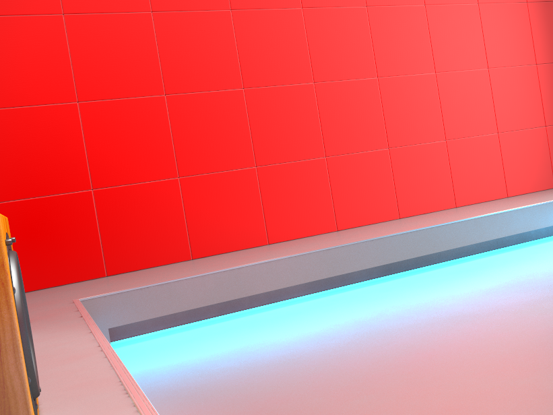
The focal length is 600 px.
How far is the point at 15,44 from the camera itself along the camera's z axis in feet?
10.8

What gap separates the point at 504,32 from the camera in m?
4.59

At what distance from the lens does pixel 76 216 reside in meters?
3.37

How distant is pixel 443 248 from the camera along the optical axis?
10.9ft

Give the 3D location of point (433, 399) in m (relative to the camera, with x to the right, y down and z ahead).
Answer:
(0.39, 0.48, 1.50)

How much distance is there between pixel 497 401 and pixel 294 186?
8.41 feet

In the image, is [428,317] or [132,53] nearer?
[428,317]

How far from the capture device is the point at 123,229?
3.46 metres

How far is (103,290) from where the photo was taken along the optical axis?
2786 mm

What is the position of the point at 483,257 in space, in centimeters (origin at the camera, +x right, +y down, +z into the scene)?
(122, 30, 349)

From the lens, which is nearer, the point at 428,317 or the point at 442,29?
the point at 428,317

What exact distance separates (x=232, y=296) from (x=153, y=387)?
2.94 ft

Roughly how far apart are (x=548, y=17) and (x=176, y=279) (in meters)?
3.83

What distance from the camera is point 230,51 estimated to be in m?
3.74

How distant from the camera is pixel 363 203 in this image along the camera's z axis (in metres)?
4.06

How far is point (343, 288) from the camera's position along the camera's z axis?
3251 mm

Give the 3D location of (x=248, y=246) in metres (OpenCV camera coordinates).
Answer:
(-0.17, 0.24, 3.74)

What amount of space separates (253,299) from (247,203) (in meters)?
0.82

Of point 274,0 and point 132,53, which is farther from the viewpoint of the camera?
point 274,0

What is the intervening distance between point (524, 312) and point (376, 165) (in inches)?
81.8

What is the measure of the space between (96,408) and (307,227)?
289cm

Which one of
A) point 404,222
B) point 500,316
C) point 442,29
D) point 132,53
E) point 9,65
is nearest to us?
point 500,316

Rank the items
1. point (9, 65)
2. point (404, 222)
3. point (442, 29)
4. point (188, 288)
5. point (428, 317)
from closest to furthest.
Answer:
point (428, 317) → point (188, 288) → point (9, 65) → point (404, 222) → point (442, 29)
